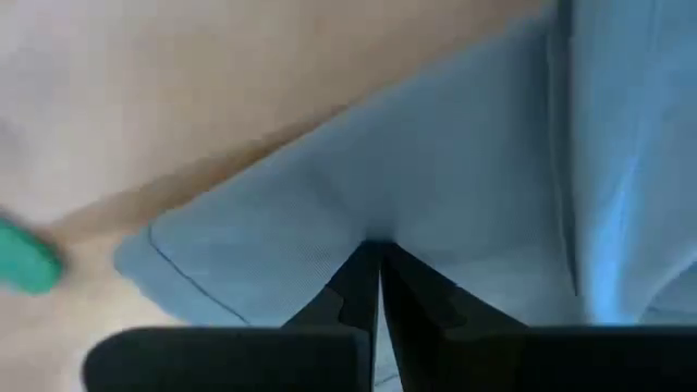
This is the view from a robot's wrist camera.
The napkin at (x=457, y=207) has a depth from the camera of 0.099 metres.
Along the camera's viewing axis, the green handle at (x=23, y=259) is 0.105 metres out.
The distance from the camera to the spot at (x=159, y=232) is 0.102 metres.
The estimated depth of the spot at (x=84, y=242) from the camera is 0.108 metres.
